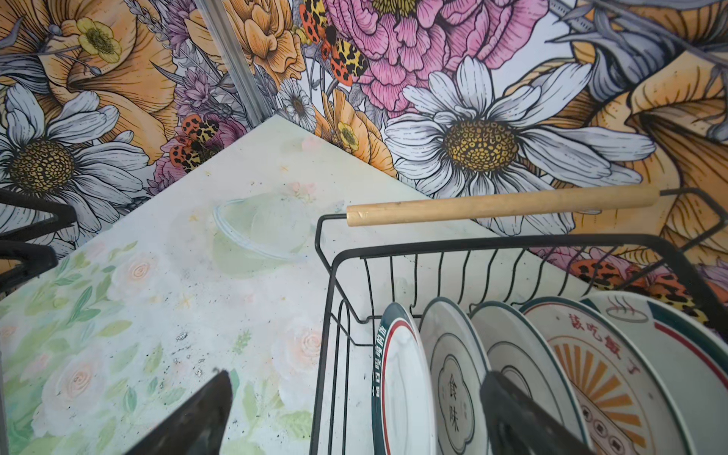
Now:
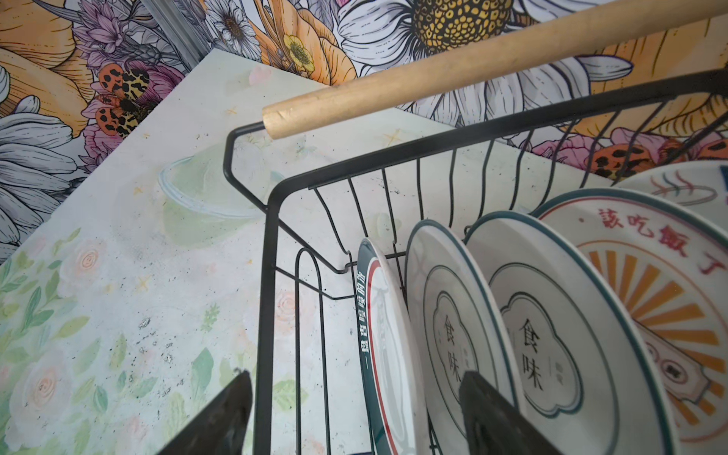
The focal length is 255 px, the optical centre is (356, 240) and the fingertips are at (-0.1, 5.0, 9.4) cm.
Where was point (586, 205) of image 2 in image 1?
[561, 308]
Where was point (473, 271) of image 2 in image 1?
[476, 341]
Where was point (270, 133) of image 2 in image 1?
[349, 222]
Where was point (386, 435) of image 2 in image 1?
out of view
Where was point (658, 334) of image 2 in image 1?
[606, 415]
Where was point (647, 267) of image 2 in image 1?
[599, 362]
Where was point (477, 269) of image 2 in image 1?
[479, 340]
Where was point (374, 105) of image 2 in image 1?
[421, 219]
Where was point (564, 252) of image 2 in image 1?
[539, 343]
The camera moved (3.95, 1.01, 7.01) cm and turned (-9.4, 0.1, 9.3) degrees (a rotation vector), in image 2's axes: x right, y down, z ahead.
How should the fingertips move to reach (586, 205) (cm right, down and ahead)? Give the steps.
Same point in image 1: (561, 308)
Lens distortion: small, but non-square pixels can throw off triangulation
Depth ≈ 16.5 cm
Right of the camera = (x − centre x) × depth ÷ focal length = (586 − 356) × 16.5 ÷ 255 = 14.9 cm
Down from the camera = (y − centre y) × depth ÷ focal length = (205 − 240) × 16.5 ÷ 255 = -2.3 cm
Offset = (right, down, depth) − fingertips = (14.9, -2.3, 16.5) − (-0.1, 5.0, 9.4) = (15.0, -7.3, 7.1) cm
Between the fingers? no
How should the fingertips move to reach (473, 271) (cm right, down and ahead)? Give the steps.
Same point in image 1: (476, 341)
Lens distortion: small
Without the rotation = (476, 341) rotated by (9.4, -0.1, -9.3) degrees = (481, 276)
Parallax in x = 481 − 473 = 8 px, too small to triangulate
Depth ≈ 12.4 cm
Right of the camera = (x − centre x) × depth ÷ focal length = (473 − 356) × 12.4 ÷ 255 = 5.7 cm
Down from the camera = (y − centre y) × depth ÷ focal length = (271 − 240) × 12.4 ÷ 255 = 1.5 cm
Offset = (right, down, depth) − fingertips = (5.7, 1.5, 12.4) − (-0.1, 5.0, 9.4) = (5.8, -3.5, 3.0) cm
Between the fingers? no
